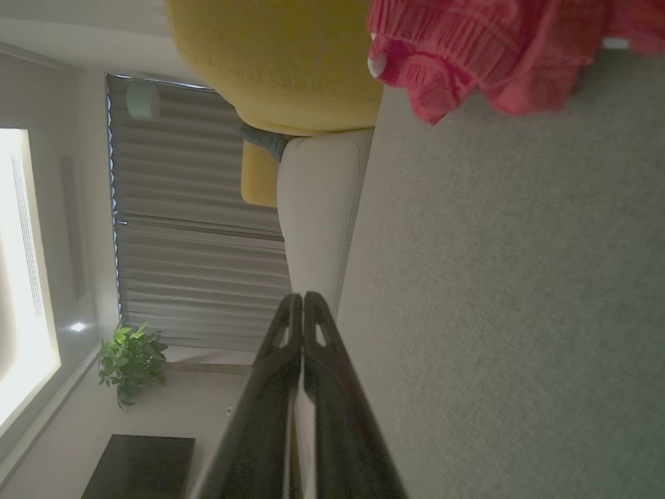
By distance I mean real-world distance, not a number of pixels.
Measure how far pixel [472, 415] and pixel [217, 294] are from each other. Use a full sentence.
Measured point to point, pixel [472, 415] and pixel [217, 294] are 4.18 meters apart.
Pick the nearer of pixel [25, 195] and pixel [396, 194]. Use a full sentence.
Of pixel [25, 195] and pixel [396, 194], nearest the camera position is pixel [396, 194].
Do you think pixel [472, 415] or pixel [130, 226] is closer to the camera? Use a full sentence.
Comparing pixel [472, 415] with pixel [130, 226], the nearer to the camera is pixel [472, 415].
